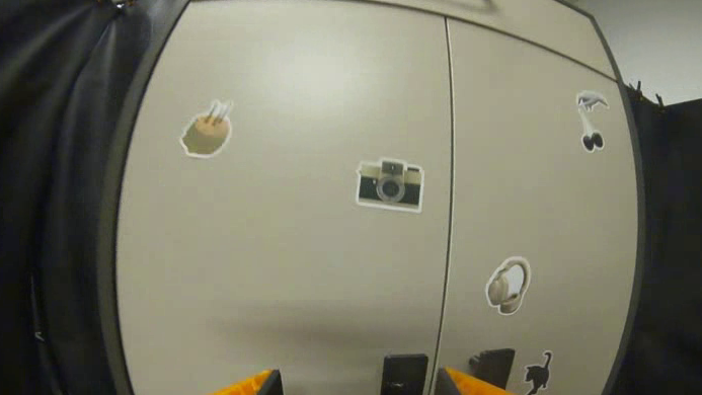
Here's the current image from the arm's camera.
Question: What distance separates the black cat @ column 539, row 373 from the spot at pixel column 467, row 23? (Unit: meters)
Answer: 0.373 m

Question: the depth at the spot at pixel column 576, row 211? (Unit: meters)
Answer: 0.236 m

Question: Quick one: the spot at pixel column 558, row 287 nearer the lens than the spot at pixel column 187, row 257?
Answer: no

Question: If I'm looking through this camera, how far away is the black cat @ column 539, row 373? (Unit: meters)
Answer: 0.204 m

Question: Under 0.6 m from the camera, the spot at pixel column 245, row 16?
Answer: yes

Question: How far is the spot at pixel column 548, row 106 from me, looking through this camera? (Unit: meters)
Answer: 0.251 m

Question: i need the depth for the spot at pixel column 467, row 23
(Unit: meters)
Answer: 0.262 m

